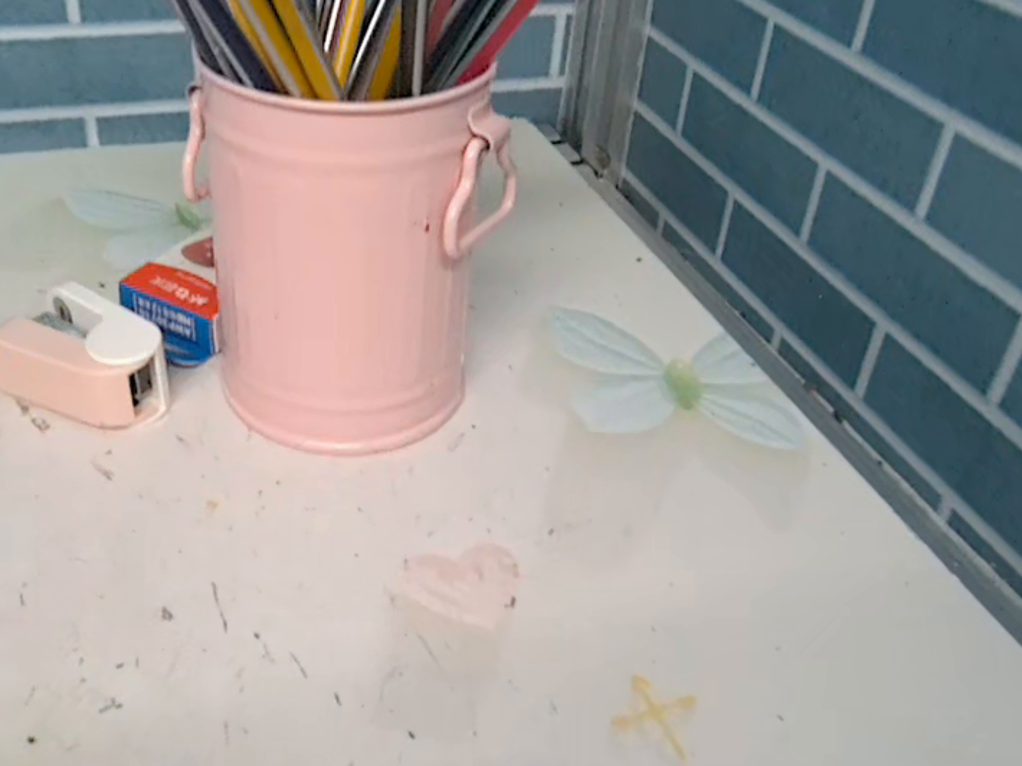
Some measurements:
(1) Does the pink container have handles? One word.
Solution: Yes
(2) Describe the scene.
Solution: A pink metal container full of pencils stands on a scuffed white tabletop, next to a small pink and white device and a red and blue box. The table has faint flower, heart and yellow cross designs, and blue brick-patterned walls with white lines meet behind it.
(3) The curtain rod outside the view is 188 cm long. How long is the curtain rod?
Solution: The curtain rod is 188 cm long.
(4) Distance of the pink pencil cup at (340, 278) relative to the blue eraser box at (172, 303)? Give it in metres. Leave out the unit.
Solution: 0.11
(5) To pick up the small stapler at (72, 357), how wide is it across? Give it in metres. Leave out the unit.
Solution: 0.06
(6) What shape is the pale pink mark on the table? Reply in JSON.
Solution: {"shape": "heart"}
